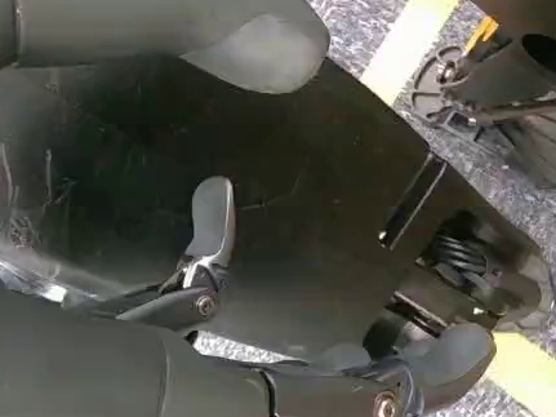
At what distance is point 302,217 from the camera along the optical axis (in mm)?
173

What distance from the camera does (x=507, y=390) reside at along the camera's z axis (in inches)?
18.88

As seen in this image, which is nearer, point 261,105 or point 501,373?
point 261,105

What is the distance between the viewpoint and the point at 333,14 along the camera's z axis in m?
0.66

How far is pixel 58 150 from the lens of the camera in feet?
0.49

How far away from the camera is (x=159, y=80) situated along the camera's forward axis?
14.9 centimetres

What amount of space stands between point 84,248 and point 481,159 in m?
0.45

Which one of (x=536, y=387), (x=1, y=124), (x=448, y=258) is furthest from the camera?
(x=536, y=387)

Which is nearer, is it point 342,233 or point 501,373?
point 342,233

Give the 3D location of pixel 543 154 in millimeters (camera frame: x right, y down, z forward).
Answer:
(241, -50, 489)

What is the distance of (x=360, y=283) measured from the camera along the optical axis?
0.19 m

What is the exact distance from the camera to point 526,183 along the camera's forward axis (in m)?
0.50

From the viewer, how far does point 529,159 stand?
49.7 cm

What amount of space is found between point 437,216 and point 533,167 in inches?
13.89

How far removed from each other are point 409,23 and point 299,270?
0.49 meters

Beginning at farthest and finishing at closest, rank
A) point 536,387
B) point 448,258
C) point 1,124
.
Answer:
point 536,387 > point 448,258 > point 1,124

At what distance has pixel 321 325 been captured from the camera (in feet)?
0.62

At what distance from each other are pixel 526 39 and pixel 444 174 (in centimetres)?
12.2

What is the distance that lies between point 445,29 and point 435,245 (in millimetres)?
431

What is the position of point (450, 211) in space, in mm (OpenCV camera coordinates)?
(62, 1, 194)

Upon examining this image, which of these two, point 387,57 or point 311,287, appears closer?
point 311,287

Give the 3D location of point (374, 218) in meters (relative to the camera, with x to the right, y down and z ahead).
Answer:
(0.032, 0.004, 0.183)

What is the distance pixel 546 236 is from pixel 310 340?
379 mm
